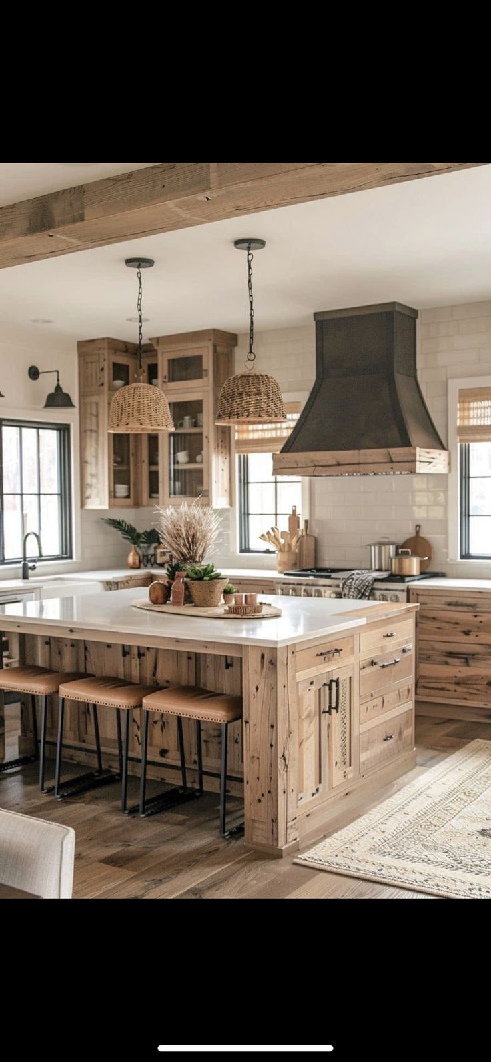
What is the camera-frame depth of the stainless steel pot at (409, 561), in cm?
649.2
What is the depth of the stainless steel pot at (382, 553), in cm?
681.2
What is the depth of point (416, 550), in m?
6.82
